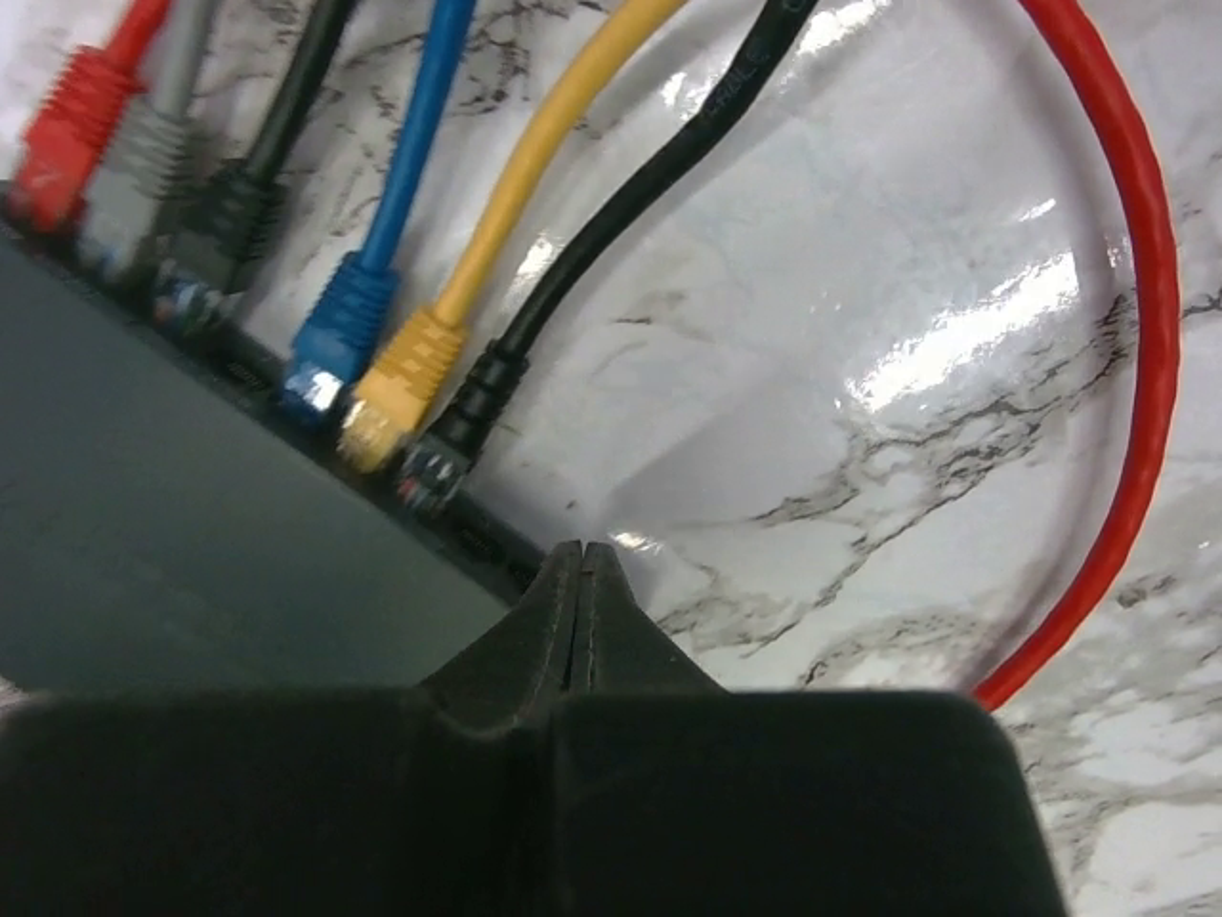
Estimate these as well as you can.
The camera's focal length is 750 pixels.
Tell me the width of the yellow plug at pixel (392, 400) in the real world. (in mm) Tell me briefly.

roughly 13 millimeters

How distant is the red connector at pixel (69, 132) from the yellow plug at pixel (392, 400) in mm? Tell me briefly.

Looks like 75 millimeters.

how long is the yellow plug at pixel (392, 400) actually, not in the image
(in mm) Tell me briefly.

Roughly 33 millimeters.

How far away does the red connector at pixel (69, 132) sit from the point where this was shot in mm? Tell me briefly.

Maybe 134 millimeters.

